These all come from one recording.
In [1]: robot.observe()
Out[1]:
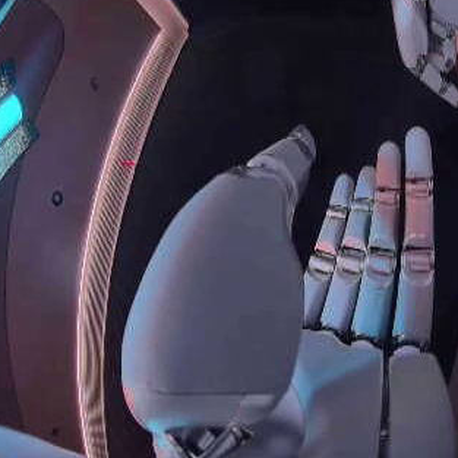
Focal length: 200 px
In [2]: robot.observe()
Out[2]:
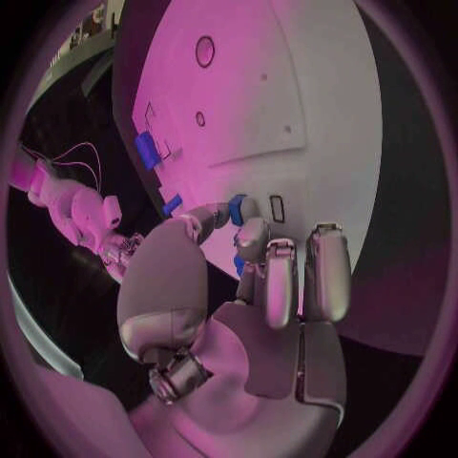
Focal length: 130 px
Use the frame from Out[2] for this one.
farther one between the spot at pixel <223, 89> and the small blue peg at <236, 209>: small blue peg at <236, 209>
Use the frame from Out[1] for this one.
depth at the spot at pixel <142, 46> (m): 1.43
